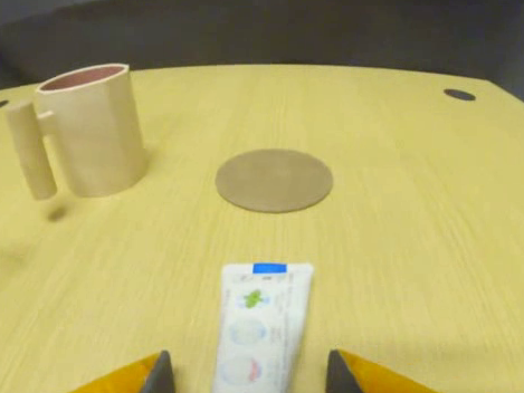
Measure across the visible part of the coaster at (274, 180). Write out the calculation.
Real size ≈ 9.4 cm
Edge pixels: (215, 181), (333, 181)
Apparent size = 333 − 215 = 118 px
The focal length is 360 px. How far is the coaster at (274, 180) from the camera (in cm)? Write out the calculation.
Distance = focal length × real size / apparent size = 360 × 9.4 / 118 = 28.7 cm
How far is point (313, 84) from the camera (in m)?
0.515
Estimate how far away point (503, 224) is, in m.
0.227
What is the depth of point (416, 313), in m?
0.172
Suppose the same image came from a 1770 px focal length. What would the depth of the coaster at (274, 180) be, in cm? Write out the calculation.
Distance = focal length × real size / apparent size = 1770 × 9.4 / 118 = 141.0 cm
